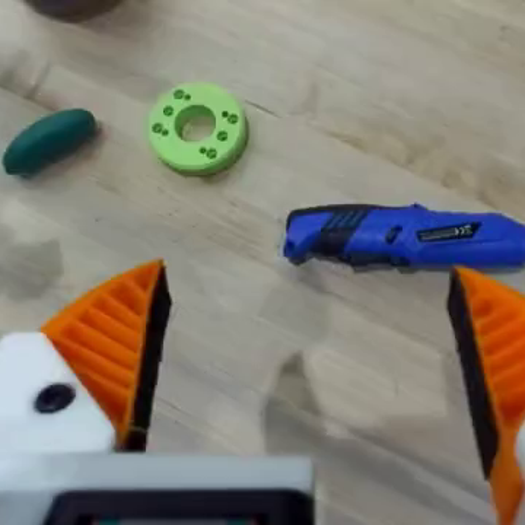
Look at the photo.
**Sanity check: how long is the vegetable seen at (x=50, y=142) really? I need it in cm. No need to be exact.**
Approximately 9 centimetres.

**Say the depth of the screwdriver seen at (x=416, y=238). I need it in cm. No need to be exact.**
About 42 centimetres.

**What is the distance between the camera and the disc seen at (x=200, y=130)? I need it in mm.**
Maybe 499 millimetres.

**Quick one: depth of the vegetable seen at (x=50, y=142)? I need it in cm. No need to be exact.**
Estimated at 48 centimetres.

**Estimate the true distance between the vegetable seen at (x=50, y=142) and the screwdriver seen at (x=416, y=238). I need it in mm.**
They're about 333 millimetres apart.

